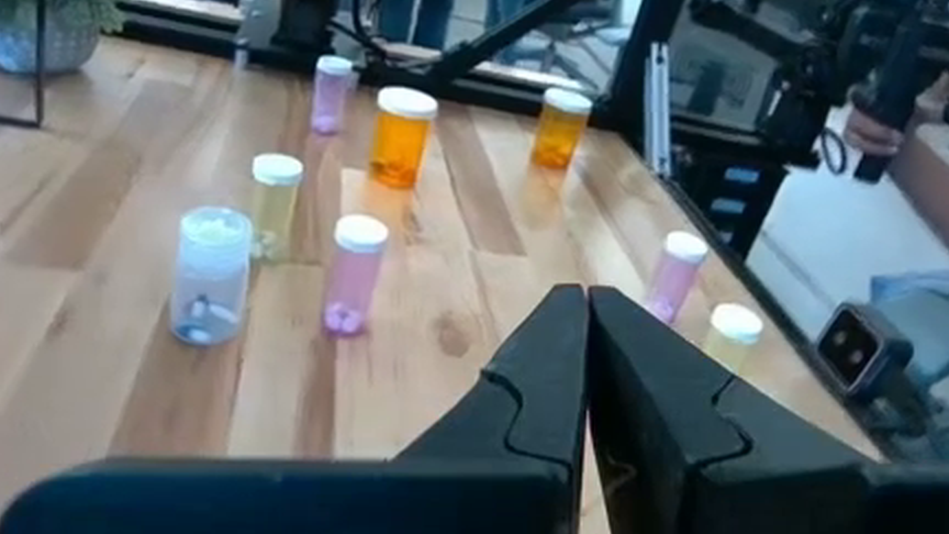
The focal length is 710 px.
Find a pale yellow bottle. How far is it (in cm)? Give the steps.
Location: (275, 168)
Opposite edges: (275, 260), (278, 155)
Size in pixels = sqrt((278 - 275)^2 + (260 - 155)^2) = 105 px
Physical size: about 6.7 cm
Depth = focal length * physical size / size in pixels = 710 * 6.7 / 105 = 45.3 cm
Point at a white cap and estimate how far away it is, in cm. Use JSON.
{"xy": [403, 102], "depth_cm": 54.9}
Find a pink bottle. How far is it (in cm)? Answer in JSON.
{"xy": [359, 234], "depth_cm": 37.0}
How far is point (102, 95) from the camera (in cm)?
56.4
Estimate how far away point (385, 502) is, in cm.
3.4
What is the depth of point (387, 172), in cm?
56.9
